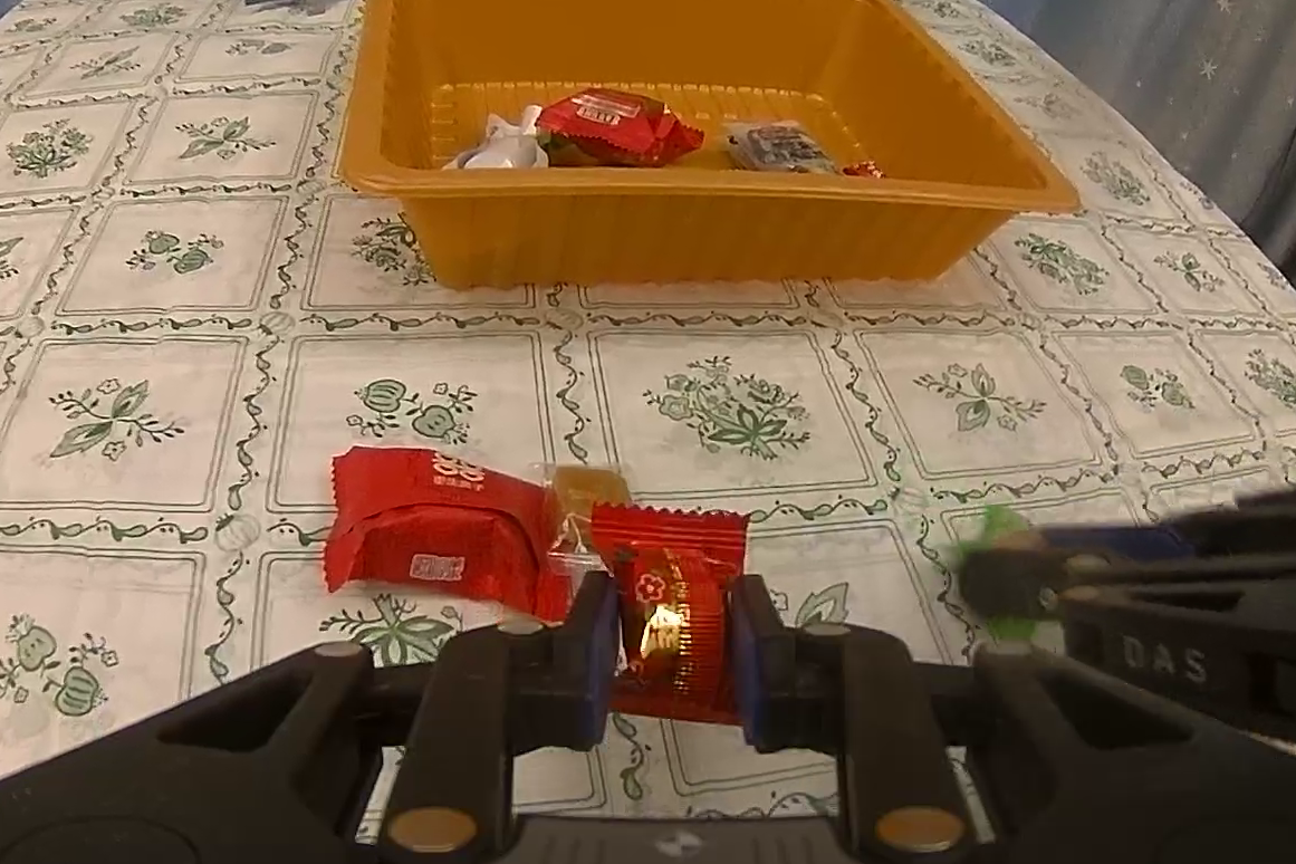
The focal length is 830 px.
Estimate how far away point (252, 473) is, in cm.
21.7
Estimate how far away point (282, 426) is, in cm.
23.1
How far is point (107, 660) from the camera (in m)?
0.167
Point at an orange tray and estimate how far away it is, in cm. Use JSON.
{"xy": [699, 228], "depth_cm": 27.8}
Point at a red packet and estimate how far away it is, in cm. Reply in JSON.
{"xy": [430, 537], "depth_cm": 19.1}
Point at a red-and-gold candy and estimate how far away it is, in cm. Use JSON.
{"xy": [677, 633], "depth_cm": 13.8}
